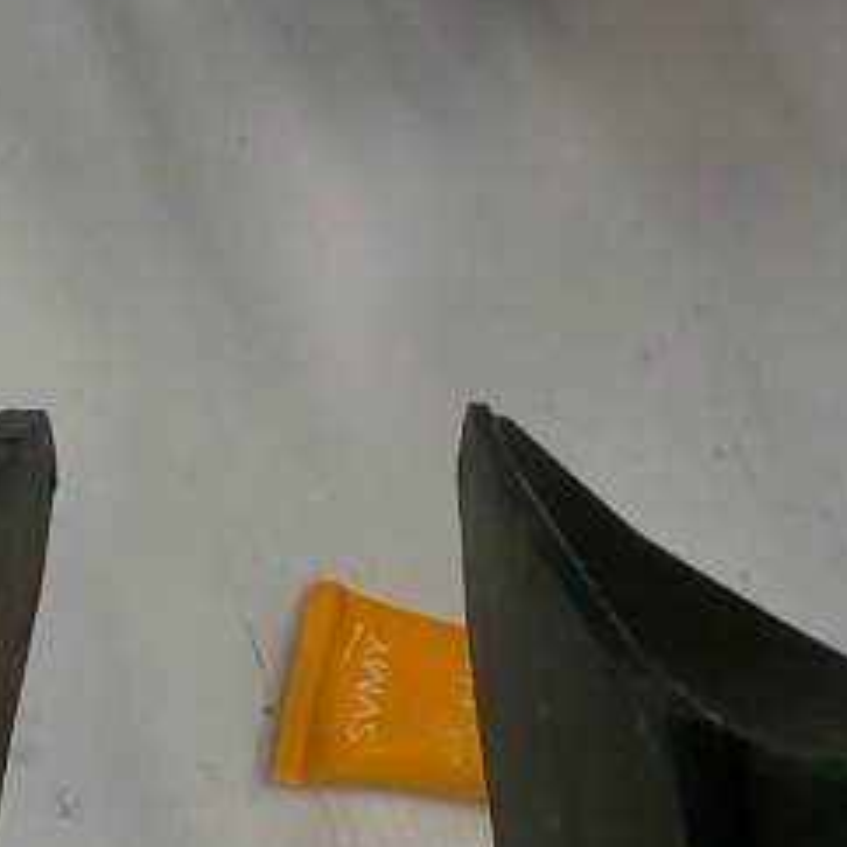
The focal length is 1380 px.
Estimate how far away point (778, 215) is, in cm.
38.4
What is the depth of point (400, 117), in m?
0.385
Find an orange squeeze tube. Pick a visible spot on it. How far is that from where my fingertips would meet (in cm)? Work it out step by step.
Where the fingertips would meet: pixel (250, 450), depth ≈ 14.9 cm
Orange squeeze tube: pixel (383, 712), depth ≈ 29.7 cm
Forward = object depth - fingertip depth = 29.7 - 14.9 = 14.8 cm
Right of the fingertips ≈ 2.2 cm
Down from the fingertips ≈ 7.3 cm
Straight-line distance = √(forward² + right² + down²) = √(14.8² + 2.2² + 7.3²) = 16.6 cm
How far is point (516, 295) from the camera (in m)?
0.363
